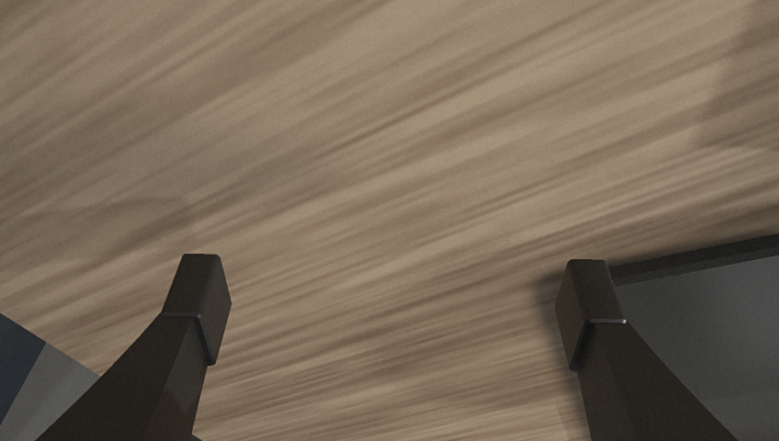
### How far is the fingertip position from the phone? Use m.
about 0.133 metres

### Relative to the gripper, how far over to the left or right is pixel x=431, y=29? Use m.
right 0.009 metres

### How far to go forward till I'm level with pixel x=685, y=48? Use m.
about 0.044 metres

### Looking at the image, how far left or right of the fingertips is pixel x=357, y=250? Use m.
left 0.012 metres

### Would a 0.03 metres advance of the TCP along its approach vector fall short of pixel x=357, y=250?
yep

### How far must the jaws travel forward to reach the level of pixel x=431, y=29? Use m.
about 0.047 metres

